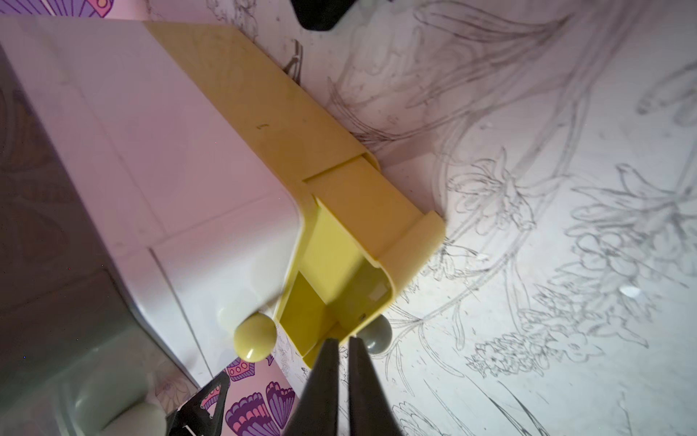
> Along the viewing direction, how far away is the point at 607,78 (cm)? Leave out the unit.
9.0
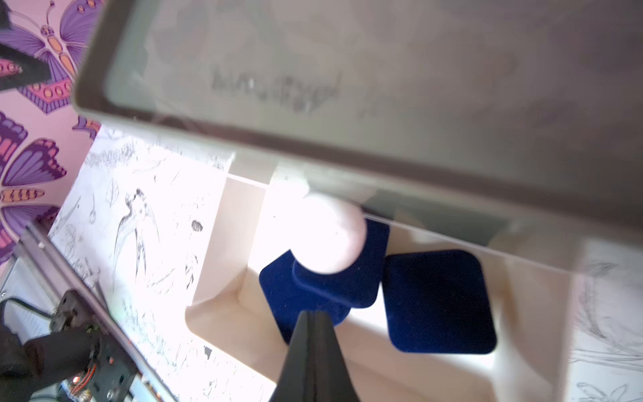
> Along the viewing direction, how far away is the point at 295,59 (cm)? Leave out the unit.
6.5
